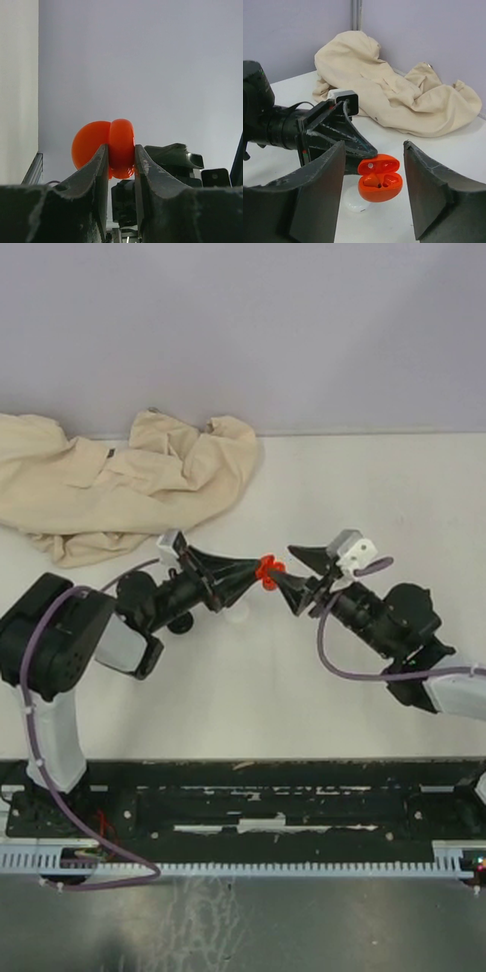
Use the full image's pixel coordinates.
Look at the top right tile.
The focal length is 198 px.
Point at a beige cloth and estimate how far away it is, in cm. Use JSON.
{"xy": [392, 96], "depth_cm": 56.8}
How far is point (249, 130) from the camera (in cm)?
26.6
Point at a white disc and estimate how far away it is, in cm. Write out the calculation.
Location: (355, 202)
Opposite edges: (346, 189), (363, 211)
Span in the image = √((363 − 346)² + (211 − 189)²) = 28 px
True span ≈ 4.8 cm
Distance = focal length × true span ÷ span in the image = 198 × 4.8 ÷ 28 = 33.9 cm
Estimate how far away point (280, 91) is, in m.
0.61
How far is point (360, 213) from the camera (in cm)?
34.2
